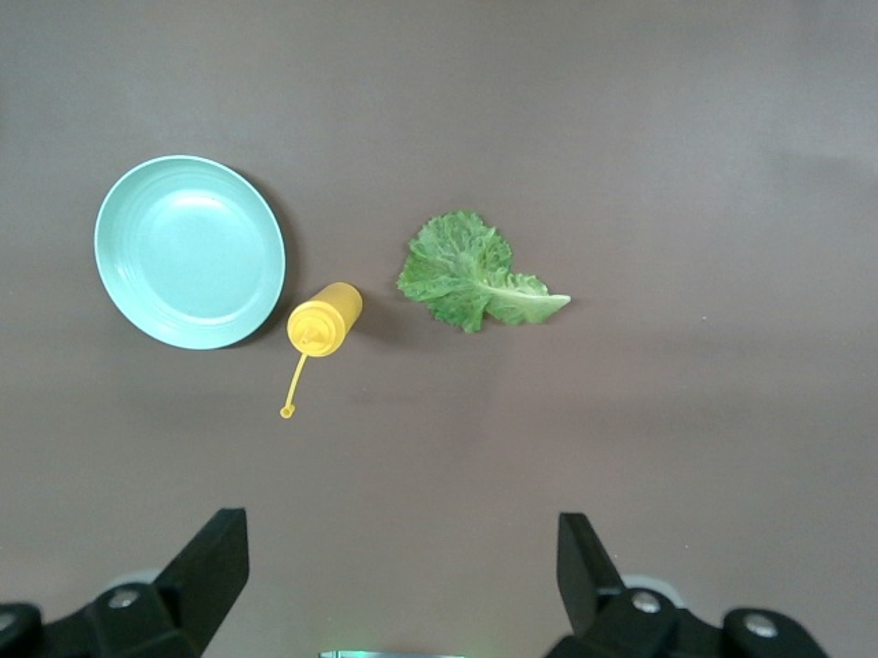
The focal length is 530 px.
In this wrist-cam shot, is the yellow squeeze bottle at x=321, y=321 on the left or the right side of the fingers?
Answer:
Left
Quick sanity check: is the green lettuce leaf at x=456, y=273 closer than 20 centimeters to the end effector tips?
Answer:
No
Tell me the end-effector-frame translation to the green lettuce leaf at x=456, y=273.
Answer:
Right 2.9 centimeters, up 7.4 centimeters, forward 39.6 centimeters
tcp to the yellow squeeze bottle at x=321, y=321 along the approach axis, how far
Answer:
27.1 centimeters
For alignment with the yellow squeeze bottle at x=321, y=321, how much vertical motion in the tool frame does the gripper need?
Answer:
Up 3.7 centimeters
